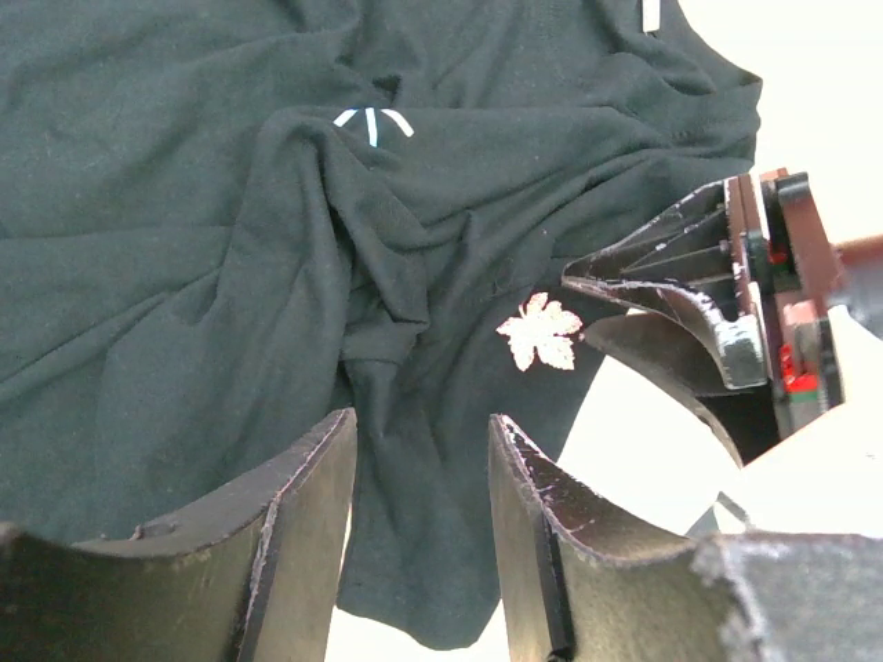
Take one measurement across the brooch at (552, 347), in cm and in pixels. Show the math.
True size ~ 4.4 cm
Edges: (518, 311), (573, 369)
Apparent size = sqrt((573 - 518)**2 + (369 - 311)**2) = 80 px
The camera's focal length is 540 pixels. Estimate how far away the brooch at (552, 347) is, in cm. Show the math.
Distance from the camera = focal length * true size / apparent size = 540 * 4.4 / 80 = 29.7 cm
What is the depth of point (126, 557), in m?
0.041
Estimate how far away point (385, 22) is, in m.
0.249
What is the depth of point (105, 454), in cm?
19.8
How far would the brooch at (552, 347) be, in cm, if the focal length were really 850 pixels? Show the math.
Distance from the camera = focal length * true size / apparent size = 850 * 4.4 / 80 = 46.8 cm
